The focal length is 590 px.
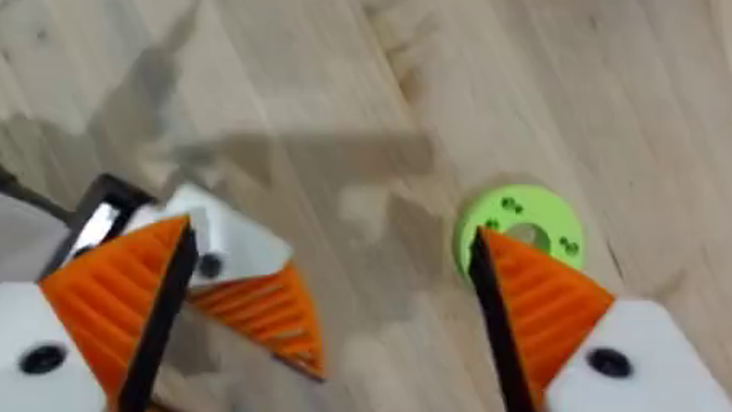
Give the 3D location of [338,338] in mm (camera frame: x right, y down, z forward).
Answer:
(-20, 95, 425)

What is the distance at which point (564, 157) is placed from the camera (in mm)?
438

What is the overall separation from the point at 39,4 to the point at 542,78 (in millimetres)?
349

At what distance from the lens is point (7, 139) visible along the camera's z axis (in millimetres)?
378

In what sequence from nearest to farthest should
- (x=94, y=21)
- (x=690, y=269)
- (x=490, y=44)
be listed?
(x=94, y=21) → (x=490, y=44) → (x=690, y=269)

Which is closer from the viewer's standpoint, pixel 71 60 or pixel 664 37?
pixel 71 60

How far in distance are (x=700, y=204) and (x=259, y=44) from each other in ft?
1.120

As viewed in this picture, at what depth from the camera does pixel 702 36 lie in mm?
446

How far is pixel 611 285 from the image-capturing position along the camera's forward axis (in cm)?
45.2

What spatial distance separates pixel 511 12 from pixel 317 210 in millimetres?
195

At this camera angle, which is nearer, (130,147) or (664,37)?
(130,147)

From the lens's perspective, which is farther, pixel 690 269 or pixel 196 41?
pixel 690 269

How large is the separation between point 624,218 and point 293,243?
242 mm

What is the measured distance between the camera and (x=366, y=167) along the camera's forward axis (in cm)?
41.6

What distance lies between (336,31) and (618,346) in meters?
0.333

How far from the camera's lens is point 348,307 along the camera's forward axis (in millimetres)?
424

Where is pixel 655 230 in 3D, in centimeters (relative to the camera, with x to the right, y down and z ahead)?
(21.1, 1.8, 45.3)

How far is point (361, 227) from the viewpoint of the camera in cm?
42.0

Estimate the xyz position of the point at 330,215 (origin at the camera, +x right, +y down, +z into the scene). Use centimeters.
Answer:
(-2.6, 0.7, 41.6)

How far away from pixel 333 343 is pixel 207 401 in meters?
0.099

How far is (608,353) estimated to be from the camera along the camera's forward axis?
11.2 centimetres

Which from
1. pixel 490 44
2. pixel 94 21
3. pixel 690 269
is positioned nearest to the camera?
pixel 94 21

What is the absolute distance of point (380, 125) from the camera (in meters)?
0.415
